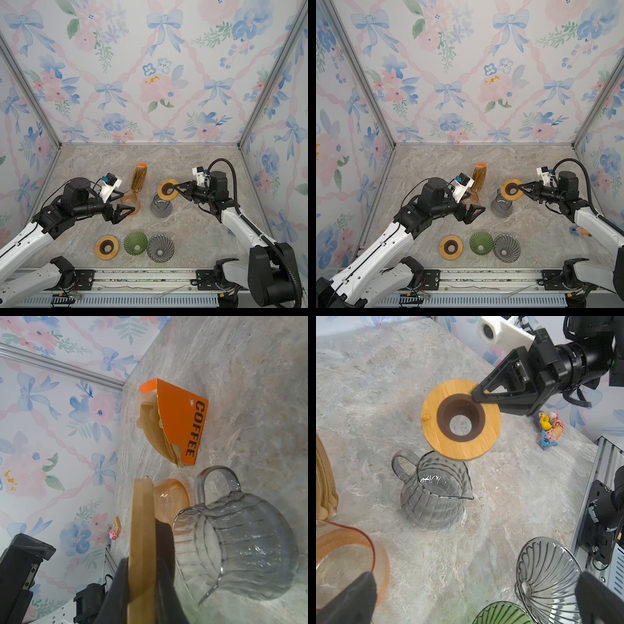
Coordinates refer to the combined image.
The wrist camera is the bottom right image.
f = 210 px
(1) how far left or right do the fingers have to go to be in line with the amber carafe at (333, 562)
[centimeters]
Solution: 19.3 to the left
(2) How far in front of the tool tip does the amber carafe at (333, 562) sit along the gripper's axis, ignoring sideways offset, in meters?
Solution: 0.136
